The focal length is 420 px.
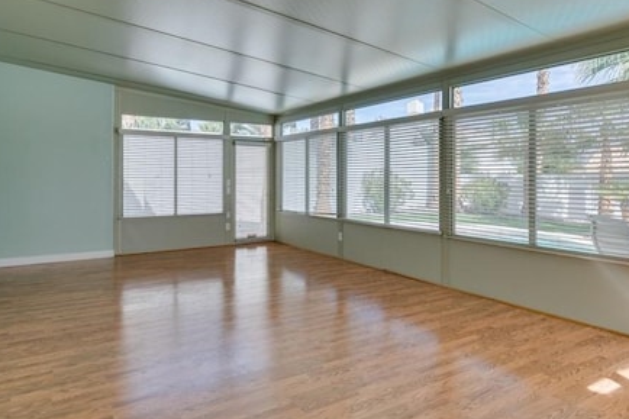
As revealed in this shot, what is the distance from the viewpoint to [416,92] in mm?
5151

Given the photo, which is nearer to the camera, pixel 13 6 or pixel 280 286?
pixel 13 6

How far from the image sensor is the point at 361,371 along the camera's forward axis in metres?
2.77

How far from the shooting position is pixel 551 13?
3.09m

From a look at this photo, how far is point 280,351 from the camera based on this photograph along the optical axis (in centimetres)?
303

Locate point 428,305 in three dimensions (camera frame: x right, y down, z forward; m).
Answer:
(1.10, 0.92, 4.25)

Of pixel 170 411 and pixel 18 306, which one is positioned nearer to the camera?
pixel 170 411

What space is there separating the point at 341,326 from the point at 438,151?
8.00 feet

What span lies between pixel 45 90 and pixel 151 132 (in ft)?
5.14

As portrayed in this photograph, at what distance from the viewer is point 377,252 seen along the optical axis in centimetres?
583

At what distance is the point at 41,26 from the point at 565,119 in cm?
513

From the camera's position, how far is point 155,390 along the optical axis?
2.44 meters

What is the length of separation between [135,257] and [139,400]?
437cm

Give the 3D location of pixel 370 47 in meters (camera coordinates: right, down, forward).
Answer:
(0.53, -1.58, 3.95)

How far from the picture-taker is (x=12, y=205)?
537 cm

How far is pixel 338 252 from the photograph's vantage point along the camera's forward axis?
21.5 ft

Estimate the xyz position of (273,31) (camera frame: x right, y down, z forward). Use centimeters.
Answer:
(-38, -162, 362)

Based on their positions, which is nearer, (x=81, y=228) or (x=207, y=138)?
(x=81, y=228)

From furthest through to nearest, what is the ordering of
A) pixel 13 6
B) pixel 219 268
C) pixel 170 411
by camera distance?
pixel 219 268
pixel 13 6
pixel 170 411

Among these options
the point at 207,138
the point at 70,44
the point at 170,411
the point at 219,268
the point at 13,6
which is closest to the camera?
the point at 170,411

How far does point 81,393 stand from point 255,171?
5.69m

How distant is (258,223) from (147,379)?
5.39m

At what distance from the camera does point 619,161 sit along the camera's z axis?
3.48 meters
